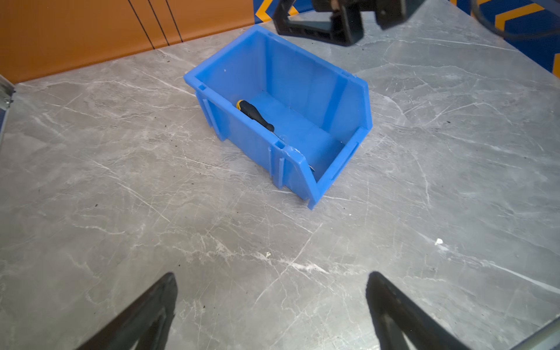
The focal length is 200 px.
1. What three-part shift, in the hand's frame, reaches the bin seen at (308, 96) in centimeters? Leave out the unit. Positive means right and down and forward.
(+6.3, -4.4, +29.9)
